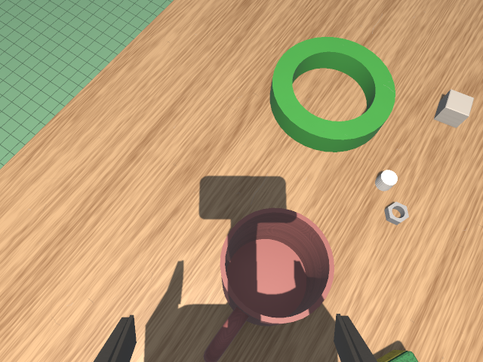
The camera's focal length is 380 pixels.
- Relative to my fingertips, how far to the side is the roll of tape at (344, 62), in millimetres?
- right by 106 mm
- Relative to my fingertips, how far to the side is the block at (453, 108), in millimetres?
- right by 197 mm
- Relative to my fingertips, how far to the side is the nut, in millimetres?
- right by 140 mm
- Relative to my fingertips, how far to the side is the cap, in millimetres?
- right by 128 mm
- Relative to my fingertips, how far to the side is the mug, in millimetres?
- right by 29 mm
